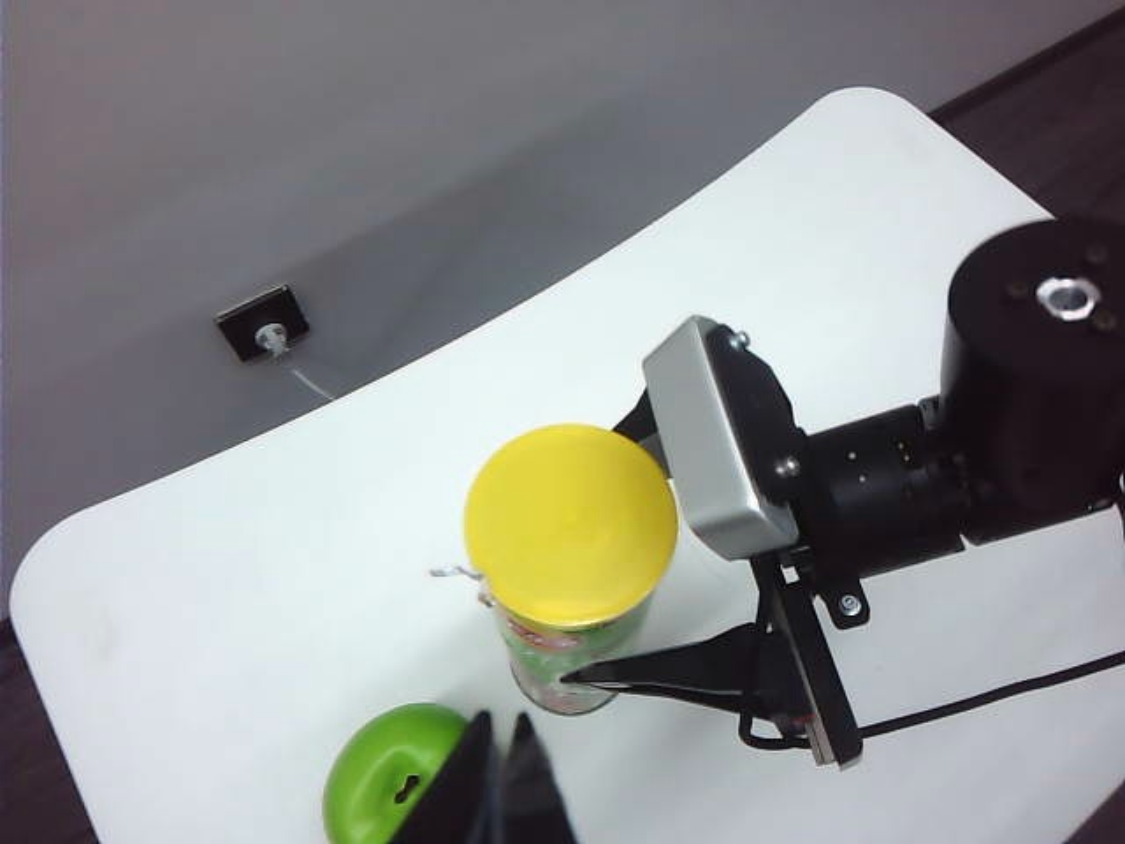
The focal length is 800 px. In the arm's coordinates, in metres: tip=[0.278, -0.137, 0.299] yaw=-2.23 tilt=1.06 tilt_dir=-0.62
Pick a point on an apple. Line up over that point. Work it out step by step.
Apple: at (391, 797)
Spot straight below the gripper: below the picture
Offset right in the picture ≈ -0.086 m
Offset up in the picture ≈ 0.027 m
Picture right, in the arm's axes = (cos(yaw), sin(yaw)) = (cos(-2.23), sin(-2.23)) = (-0.612, -0.790)
Picture up, in the arm's axes = (-sin(yaw), cos(yaw)) = (0.790, -0.612)
Move = offset right × picture right + offset up × picture up = -0.086 × (-0.612, -0.790) + 0.027 × (0.790, -0.612) = (0.074, 0.051) m
Target = tip + move = (0.278, -0.137) + (0.074, 0.051) = (0.352, -0.086) m
Length of the move = √(0.074² + 0.051²) = 0.090 m
Lined up to begin with (within 0.02 m)? 0.090 ≥ 0.02, so no
